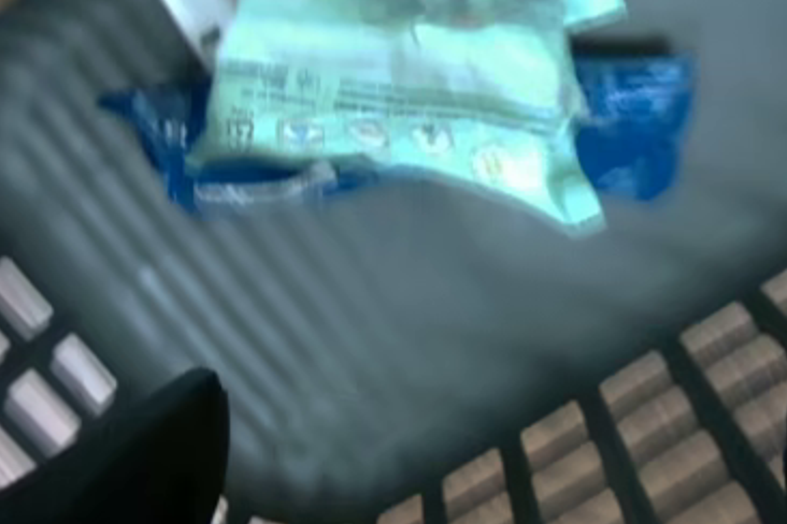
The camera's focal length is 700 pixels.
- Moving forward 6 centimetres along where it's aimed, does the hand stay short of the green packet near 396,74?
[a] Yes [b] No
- a
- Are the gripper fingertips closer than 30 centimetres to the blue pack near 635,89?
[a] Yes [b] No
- a
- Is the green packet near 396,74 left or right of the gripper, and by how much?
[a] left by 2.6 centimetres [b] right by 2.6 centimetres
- a
